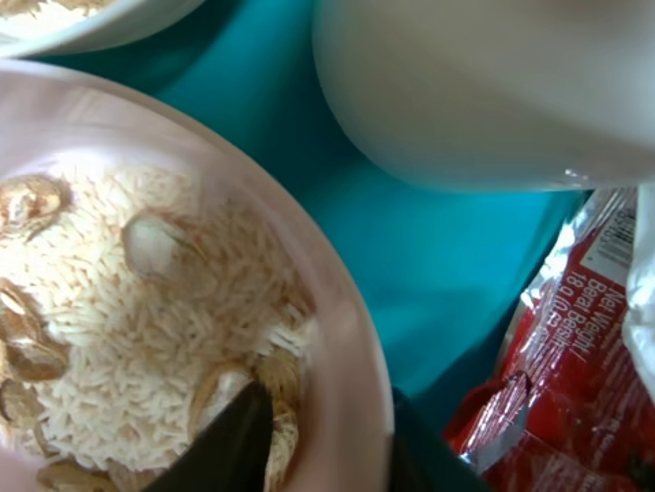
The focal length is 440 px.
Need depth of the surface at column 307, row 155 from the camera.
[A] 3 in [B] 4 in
B
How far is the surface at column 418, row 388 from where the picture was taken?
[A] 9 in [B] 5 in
B
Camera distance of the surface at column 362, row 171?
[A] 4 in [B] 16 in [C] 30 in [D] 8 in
A
